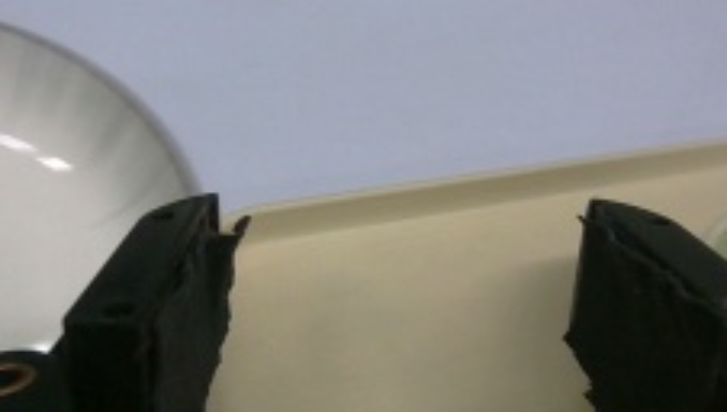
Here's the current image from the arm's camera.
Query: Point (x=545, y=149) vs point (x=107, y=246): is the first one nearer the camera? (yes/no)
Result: No.
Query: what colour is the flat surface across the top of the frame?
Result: pale bluish lavender
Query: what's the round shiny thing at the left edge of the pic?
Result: a white dish, plate or bowl
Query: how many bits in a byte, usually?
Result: eight bits
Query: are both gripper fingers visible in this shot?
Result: Yes, both fingers are in view.
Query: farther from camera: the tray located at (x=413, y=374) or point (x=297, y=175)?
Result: point (x=297, y=175)
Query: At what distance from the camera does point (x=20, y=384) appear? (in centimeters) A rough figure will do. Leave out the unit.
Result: 7
